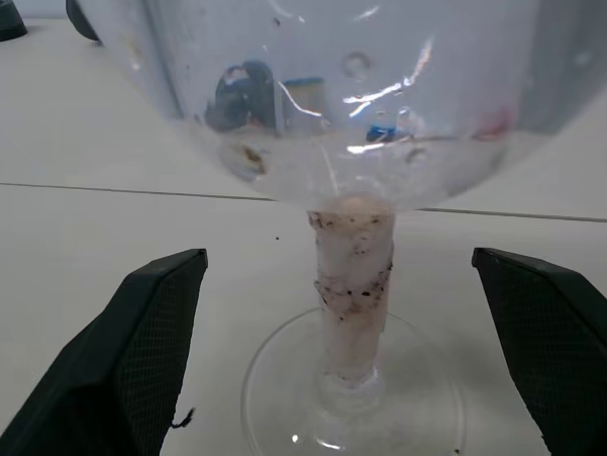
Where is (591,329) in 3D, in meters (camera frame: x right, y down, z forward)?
(0.046, 0.016, 0.063)

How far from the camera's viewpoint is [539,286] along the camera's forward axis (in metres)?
0.076

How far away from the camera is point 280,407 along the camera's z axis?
128mm

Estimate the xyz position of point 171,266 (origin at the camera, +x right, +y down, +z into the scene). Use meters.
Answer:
(-0.027, 0.008, 0.081)

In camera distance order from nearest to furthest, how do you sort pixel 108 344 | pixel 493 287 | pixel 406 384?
pixel 108 344 → pixel 493 287 → pixel 406 384

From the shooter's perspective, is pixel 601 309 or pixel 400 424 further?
pixel 400 424

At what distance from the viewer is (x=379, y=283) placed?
0.278 feet

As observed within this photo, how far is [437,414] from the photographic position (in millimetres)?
124

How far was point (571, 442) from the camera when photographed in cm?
6.6

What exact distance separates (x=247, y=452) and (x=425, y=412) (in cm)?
5.6

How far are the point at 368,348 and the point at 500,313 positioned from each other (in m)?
0.032

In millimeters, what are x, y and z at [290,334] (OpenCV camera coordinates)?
(-5, 39, 147)

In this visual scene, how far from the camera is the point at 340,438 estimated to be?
121mm

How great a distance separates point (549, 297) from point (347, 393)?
7.7 centimetres

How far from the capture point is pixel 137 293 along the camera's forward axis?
69 mm

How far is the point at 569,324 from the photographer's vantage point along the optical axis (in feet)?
0.221

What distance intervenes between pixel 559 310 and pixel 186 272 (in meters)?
0.072

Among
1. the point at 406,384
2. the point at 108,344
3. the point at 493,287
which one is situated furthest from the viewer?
the point at 406,384

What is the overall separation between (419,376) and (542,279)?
6.9cm

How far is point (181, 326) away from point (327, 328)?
3.6 cm

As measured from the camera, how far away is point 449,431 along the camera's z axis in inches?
4.73

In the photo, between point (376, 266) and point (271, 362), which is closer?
point (376, 266)

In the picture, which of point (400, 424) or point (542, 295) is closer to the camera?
point (542, 295)
